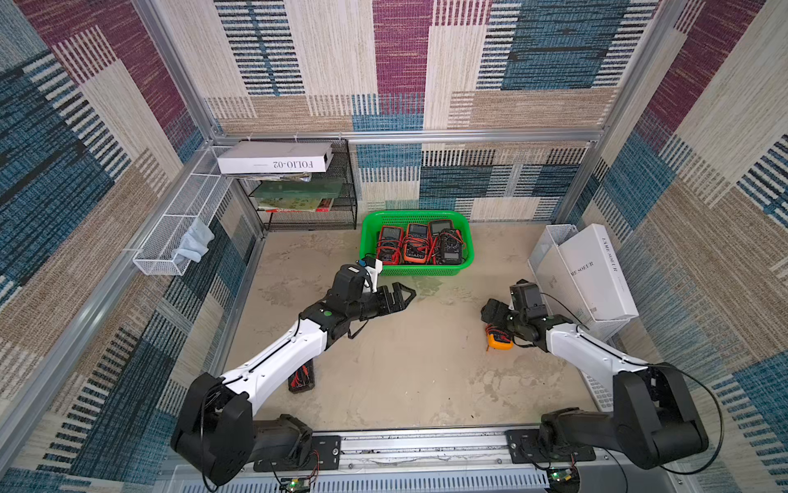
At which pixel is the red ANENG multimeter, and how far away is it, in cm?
(438, 226), 108.5 cm
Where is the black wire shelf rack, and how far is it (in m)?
(345, 211), 1.034 m
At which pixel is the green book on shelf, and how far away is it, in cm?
(283, 194), 95.5 cm
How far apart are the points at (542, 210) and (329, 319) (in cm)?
99.5
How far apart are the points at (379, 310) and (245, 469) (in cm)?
48.9
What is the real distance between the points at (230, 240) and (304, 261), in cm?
25.3
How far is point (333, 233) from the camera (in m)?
1.22
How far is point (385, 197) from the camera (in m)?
1.17
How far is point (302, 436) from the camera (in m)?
0.64
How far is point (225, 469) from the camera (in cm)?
41.2
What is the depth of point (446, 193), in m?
1.17
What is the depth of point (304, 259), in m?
1.14
